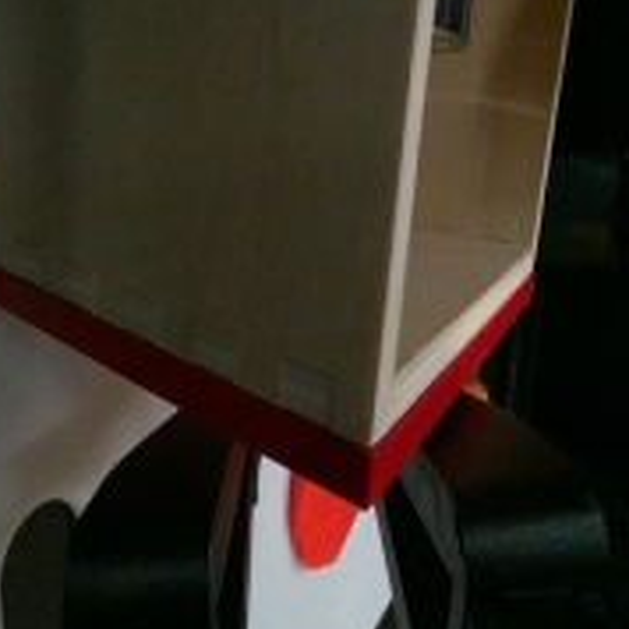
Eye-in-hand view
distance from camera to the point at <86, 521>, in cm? Its depth is about 7.6 cm.
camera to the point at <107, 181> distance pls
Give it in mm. Approximately 87 mm.
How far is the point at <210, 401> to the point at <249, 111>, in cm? My estimate is 3.2 cm.
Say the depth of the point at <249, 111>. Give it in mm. It's about 70 mm away.
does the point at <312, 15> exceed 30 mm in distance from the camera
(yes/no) Yes.
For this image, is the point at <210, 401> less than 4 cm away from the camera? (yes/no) No.
